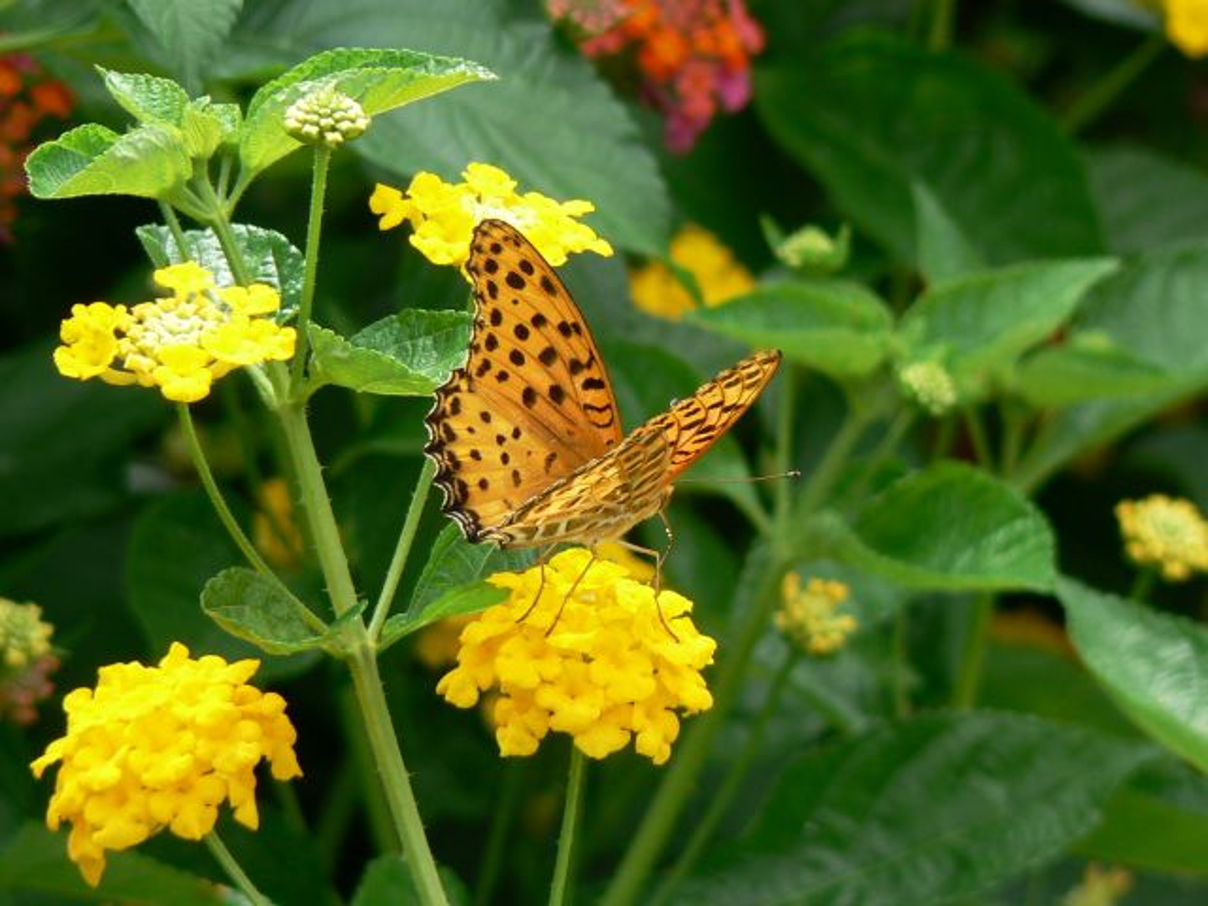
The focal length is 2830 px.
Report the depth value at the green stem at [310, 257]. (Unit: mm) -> 320mm
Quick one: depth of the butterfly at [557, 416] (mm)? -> 344mm
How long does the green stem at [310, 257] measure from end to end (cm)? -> 2.8cm
